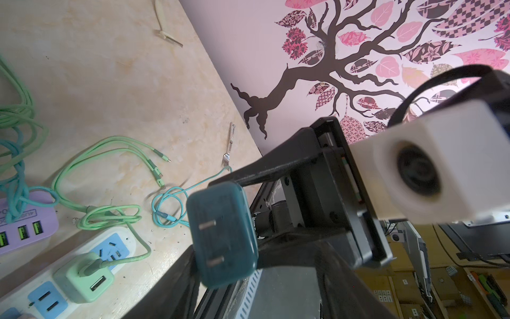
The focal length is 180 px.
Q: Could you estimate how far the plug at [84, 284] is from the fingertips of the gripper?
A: 200 mm
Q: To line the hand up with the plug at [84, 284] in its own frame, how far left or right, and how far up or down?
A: left 169 mm, down 99 mm
